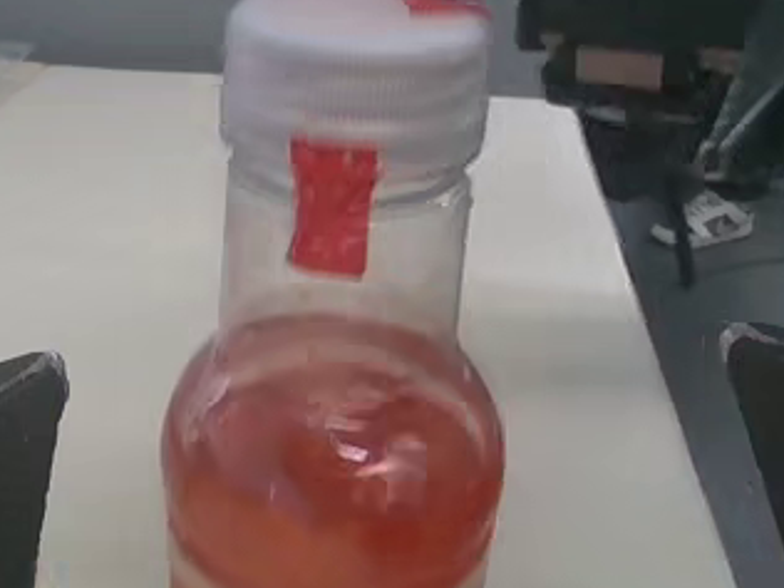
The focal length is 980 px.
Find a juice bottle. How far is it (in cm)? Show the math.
Position in the image: (333, 430)
Opposite edges: (164, 431), (499, 431)
Span in the image = 499 - 164 = 335 px
Physical span ≈ 5.7 cm
Distance = focal length · physical span / span in the image = 980 · 5.7 / 335 = 16.7 cm
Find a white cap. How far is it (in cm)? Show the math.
Position in the image: (360, 65)
Opposite edges: (226, 66), (488, 91)
Span in the image = √((488 - 226)² + (91 - 66)²) = 263 px
Physical span ≈ 3.7 cm
Distance = focal length · physical span / span in the image = 980 · 3.7 / 263 = 13.8 cm
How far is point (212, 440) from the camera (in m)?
0.158
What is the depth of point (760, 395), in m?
0.094
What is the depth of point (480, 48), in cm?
13.6
